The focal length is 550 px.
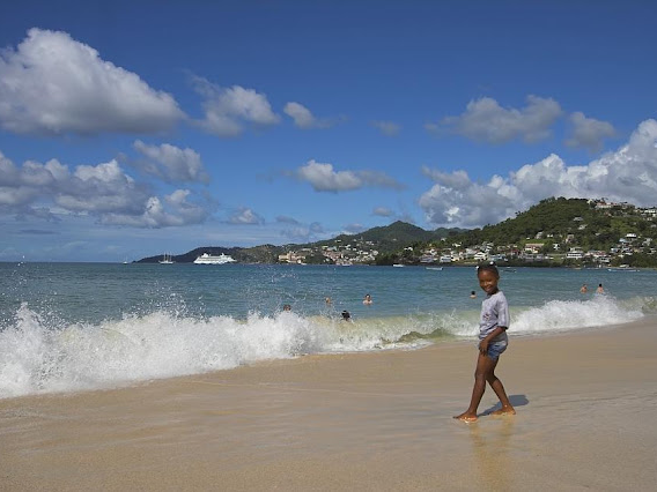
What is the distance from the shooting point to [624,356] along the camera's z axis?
41.0 feet

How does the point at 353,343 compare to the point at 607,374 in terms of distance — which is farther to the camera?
the point at 353,343

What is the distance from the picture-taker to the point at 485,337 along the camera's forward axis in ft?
20.7

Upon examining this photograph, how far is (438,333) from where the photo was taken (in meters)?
19.2

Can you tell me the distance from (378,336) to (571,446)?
12.6m

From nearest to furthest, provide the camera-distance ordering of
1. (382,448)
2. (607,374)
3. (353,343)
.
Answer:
(382,448) < (607,374) < (353,343)

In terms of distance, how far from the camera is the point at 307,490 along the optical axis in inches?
170

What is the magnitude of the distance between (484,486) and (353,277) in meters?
71.1

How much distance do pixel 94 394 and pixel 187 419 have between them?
244cm

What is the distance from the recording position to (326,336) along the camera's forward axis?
52.3 feet

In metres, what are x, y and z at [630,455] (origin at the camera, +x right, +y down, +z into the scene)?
(2.70, 1.88, 4.88)

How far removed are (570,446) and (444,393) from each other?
3221mm

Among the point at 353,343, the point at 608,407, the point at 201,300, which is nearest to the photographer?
the point at 608,407

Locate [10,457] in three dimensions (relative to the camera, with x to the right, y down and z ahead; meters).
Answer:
(-3.01, 2.01, 5.29)

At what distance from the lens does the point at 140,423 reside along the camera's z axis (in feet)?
21.4

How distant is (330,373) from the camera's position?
1049 cm

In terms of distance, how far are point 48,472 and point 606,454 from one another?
4.95 meters

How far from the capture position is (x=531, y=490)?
4.18 meters

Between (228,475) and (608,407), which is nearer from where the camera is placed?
(228,475)

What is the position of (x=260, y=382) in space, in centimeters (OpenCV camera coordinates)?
(-114, 233, 938)

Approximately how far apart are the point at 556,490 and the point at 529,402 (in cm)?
349

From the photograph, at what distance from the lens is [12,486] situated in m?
4.56
